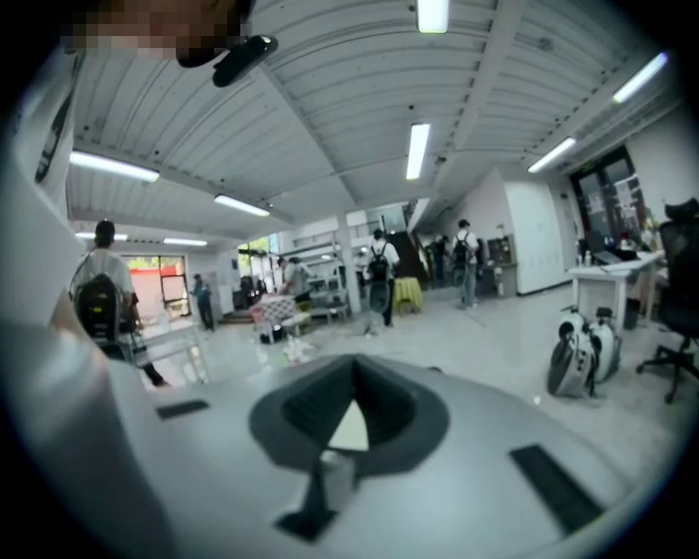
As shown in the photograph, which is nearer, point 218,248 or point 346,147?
point 346,147

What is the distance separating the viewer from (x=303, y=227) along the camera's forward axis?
15.171 feet

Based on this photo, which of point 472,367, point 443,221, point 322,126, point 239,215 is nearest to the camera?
point 472,367

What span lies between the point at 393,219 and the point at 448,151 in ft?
9.682

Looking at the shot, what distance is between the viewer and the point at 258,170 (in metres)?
2.156

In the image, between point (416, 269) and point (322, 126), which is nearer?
point (322, 126)

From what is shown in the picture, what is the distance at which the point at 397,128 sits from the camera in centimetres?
174.3

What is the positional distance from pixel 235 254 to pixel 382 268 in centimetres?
498.8

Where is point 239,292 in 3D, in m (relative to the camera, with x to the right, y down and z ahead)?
(-3.767, 0.540, 4.809)

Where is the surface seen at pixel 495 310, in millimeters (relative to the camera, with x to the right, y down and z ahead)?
(2508, 615, 2334)

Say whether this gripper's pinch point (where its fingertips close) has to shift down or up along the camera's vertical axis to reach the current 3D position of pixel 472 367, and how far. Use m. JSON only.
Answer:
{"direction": "down", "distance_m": 0.838}

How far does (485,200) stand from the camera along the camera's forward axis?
295.7 centimetres

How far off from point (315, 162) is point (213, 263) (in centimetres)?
468.1

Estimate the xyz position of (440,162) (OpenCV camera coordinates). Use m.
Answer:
(1.357, -1.767, 2.070)

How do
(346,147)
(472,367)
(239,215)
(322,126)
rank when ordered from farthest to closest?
(239,215), (346,147), (322,126), (472,367)

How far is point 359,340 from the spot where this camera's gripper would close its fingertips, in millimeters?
2524

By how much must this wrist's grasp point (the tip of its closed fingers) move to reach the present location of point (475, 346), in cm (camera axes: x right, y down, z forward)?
(143.6, 77.5, 146.2)

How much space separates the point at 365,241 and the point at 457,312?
322.2 cm

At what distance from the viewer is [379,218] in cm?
497.7

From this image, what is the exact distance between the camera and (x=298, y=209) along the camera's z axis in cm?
382.5

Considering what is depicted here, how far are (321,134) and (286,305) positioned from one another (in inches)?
107.47

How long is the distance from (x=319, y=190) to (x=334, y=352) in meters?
3.040

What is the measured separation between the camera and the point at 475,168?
251.9cm

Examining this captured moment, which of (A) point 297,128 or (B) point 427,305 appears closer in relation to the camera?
(A) point 297,128

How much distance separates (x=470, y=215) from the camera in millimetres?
3691

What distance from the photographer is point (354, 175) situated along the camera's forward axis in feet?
9.344

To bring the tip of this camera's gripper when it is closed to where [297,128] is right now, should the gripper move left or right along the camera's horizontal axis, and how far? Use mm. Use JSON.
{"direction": "left", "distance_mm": 597}
